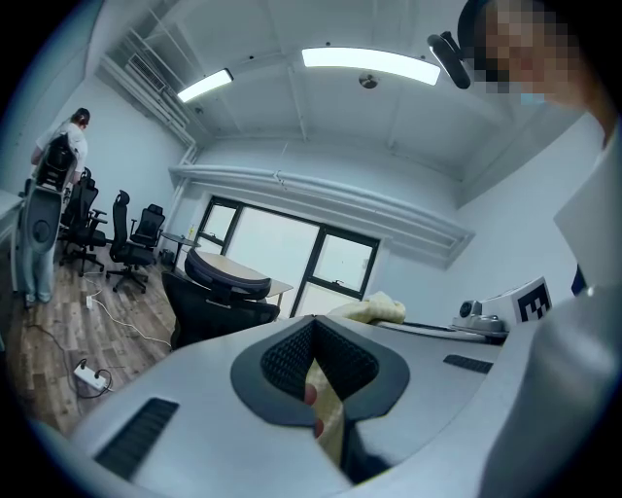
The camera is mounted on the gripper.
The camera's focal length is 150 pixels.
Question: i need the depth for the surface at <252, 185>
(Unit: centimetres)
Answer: Roughly 256.2 cm

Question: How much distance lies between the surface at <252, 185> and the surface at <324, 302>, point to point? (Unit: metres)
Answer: Roughly 2.500 m

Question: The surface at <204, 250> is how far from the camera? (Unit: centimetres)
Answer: Roughly 292.8 cm

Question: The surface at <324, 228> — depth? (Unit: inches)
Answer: Roughly 98.8 in

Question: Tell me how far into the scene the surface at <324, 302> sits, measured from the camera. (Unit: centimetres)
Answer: Roughly 235.7 cm

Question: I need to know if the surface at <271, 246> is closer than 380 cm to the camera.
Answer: Yes

